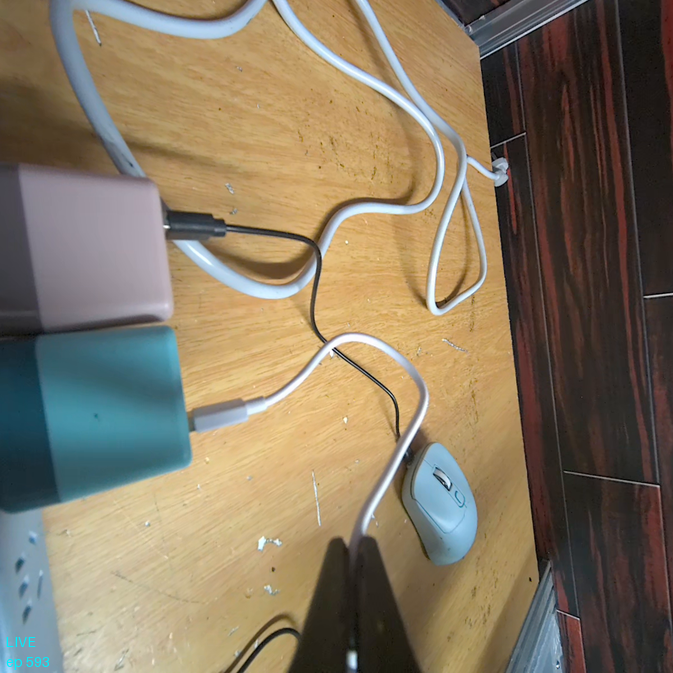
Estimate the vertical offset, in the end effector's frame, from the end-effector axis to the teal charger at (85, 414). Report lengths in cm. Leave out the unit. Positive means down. -2.9
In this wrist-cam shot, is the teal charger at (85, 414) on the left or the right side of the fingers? left
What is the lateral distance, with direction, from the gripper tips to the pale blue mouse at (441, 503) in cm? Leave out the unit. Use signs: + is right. 7.4
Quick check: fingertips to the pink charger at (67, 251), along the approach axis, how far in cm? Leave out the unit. 3.5
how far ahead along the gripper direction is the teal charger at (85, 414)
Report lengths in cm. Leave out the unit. 1.6
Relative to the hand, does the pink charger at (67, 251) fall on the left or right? left
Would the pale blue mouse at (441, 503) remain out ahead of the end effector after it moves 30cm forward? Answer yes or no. No
